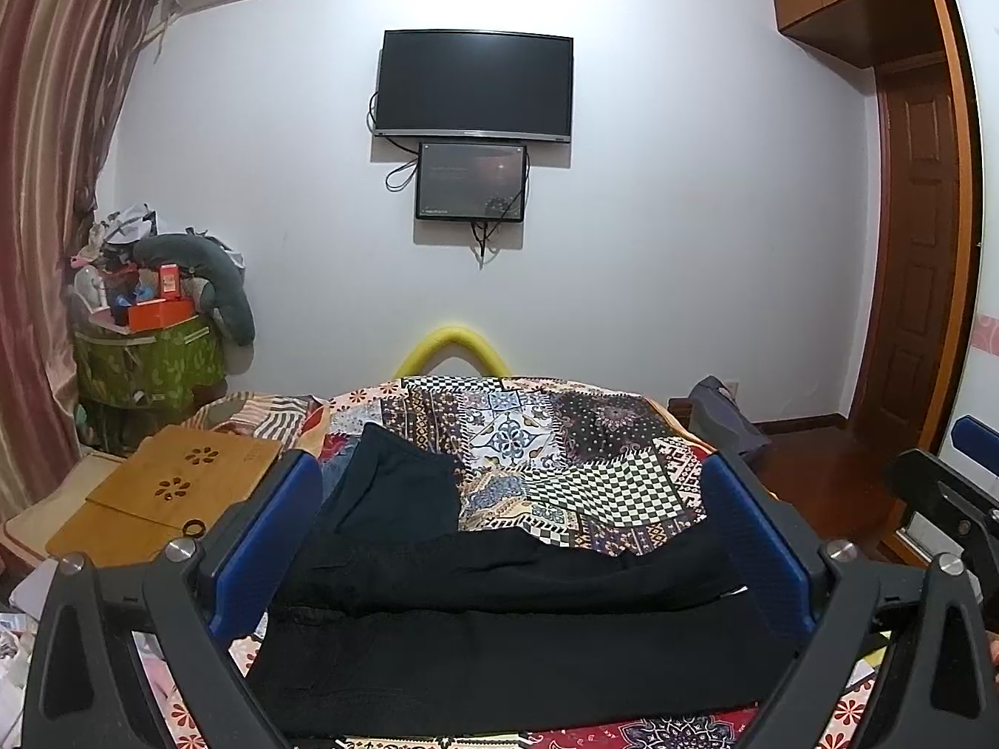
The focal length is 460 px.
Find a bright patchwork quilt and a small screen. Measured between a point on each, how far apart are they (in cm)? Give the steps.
Bright patchwork quilt: at (568, 439), depth ≈ 90.8 cm
Small screen: at (469, 181), depth ≈ 158.0 cm
Offset in the image plane ≈ 79.8 cm
Depth offset = 158.0 - 90.8 = 67.2 cm
Total distance = √(offset in the image plane² + depth offset²) = √(79.8² + 67.2²) = 104.3 cm
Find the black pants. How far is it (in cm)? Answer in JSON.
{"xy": [509, 632], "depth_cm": 36.6}
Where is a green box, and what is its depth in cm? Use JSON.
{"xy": [149, 367], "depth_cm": 121.5}
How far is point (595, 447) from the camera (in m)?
0.882
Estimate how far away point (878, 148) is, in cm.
169.6
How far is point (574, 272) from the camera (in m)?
1.769
